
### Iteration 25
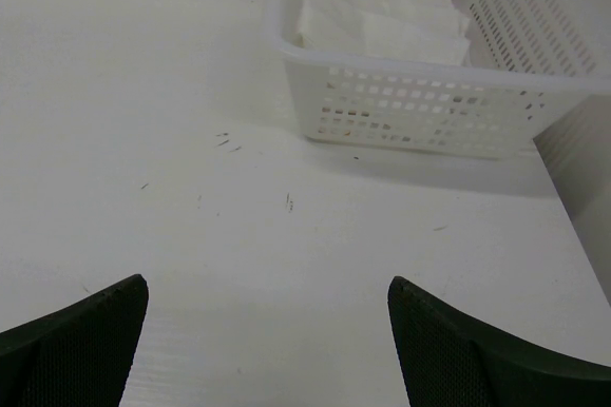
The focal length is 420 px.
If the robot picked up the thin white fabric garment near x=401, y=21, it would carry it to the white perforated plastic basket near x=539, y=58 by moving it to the right in the frame.

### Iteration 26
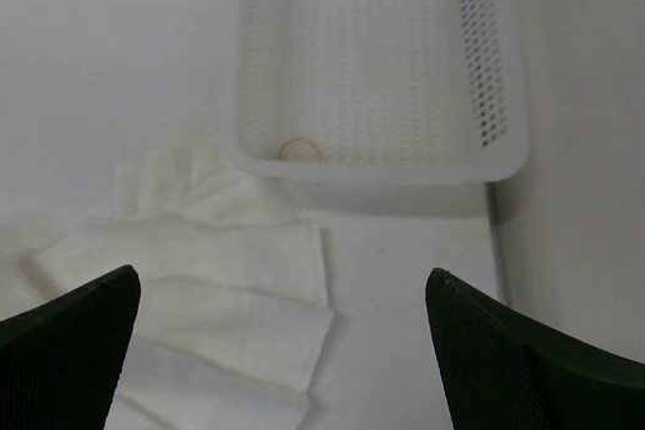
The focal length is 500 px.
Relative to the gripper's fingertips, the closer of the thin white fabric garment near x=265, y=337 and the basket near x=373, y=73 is the thin white fabric garment.
